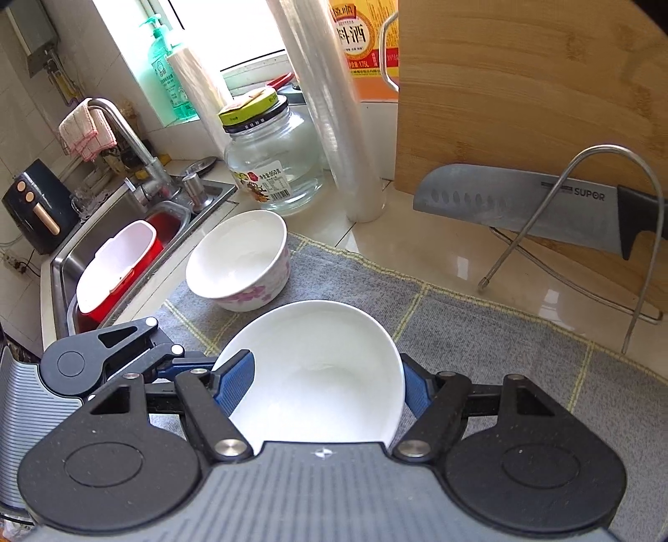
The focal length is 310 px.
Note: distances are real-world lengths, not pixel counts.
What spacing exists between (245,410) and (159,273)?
1.108 feet

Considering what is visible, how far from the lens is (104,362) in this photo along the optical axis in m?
0.137

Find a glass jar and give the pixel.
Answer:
[272, 167]

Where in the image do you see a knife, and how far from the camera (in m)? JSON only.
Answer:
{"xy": [514, 200], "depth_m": 0.182}

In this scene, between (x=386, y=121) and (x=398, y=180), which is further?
(x=386, y=121)

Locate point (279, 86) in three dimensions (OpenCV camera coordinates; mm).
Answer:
(-66, -294, 389)

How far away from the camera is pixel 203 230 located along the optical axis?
1.435ft

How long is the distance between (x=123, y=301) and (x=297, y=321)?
361 mm

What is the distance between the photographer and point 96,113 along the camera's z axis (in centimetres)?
41.9

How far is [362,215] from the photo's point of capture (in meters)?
0.328

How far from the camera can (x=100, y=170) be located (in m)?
0.951

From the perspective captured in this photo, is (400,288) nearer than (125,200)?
Yes

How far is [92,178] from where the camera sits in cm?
90.2

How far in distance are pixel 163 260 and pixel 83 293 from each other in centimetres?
21.9

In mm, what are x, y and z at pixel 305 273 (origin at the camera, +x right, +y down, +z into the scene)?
(-18, -11, 312)

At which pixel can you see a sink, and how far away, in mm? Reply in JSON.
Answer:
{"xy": [125, 217], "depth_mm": 812}

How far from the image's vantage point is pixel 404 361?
0.395 ft

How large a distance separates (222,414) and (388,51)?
12.65 inches

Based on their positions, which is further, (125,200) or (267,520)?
(125,200)

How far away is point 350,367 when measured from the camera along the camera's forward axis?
148 mm
